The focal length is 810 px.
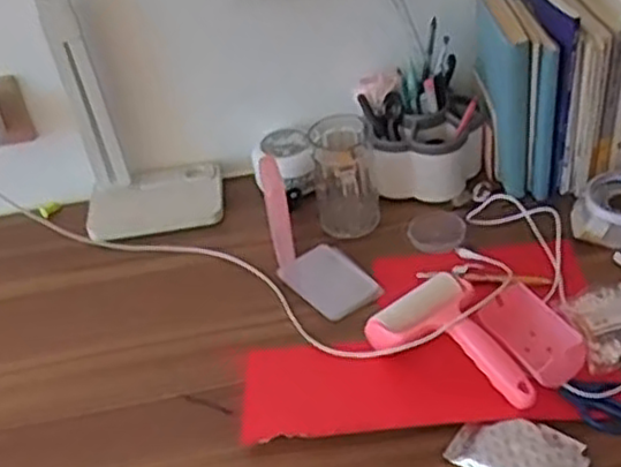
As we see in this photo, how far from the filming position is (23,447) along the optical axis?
804 mm

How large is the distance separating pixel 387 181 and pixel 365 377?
29.5cm

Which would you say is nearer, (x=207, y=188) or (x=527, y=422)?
(x=527, y=422)

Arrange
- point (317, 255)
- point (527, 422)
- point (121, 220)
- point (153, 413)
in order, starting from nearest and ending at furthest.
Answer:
point (527, 422), point (153, 413), point (317, 255), point (121, 220)

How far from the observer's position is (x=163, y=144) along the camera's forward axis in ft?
3.581

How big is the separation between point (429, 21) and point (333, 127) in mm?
181

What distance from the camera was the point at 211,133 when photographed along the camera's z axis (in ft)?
3.539

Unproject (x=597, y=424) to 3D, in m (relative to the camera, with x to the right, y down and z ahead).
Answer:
(0.264, 0.176, 0.726)

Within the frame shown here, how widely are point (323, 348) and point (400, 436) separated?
13.7 cm

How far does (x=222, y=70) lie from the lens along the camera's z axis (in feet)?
3.365

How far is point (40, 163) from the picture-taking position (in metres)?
1.080

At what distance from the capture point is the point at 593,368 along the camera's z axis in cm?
77.2

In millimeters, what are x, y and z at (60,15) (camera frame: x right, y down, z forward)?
(-276, -241, 920)

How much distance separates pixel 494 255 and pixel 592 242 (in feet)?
0.367

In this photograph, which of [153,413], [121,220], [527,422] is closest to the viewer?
[527,422]

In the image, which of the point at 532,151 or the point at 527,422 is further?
the point at 532,151

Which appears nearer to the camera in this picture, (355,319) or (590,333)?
(590,333)

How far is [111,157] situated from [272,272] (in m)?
0.263

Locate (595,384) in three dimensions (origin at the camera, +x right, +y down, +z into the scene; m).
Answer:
(0.275, 0.146, 0.762)

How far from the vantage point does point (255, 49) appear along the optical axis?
1.003 meters

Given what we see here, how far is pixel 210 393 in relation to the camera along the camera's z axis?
2.688 feet

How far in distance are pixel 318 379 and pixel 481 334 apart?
0.170 meters

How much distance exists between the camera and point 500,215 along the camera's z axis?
0.952 m
